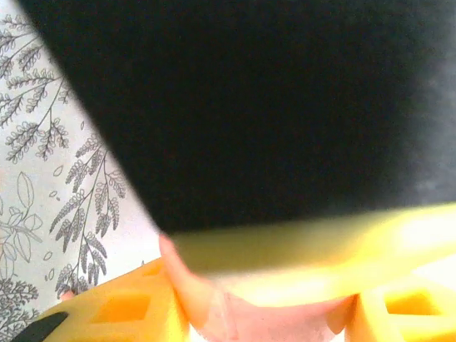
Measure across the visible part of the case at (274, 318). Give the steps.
Physical size: about 3.8 cm
Edges: (174, 284), (332, 338)
Apparent size = sqrt((332 - 174)^2 + (338 - 284)^2) = 167 px
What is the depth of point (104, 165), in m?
0.187
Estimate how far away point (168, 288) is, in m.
0.071
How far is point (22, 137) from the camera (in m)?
0.185
